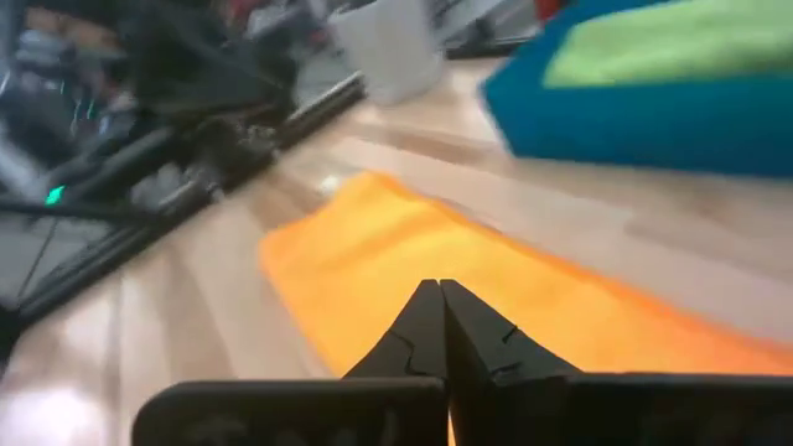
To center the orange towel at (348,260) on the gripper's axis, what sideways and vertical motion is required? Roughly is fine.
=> left by 54 mm / down by 94 mm
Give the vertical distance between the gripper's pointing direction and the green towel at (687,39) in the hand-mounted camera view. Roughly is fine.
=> up by 79 mm
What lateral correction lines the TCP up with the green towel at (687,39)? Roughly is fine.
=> right by 183 mm
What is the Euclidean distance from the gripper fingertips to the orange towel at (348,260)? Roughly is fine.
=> around 241 mm
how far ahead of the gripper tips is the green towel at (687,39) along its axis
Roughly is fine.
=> around 199 mm
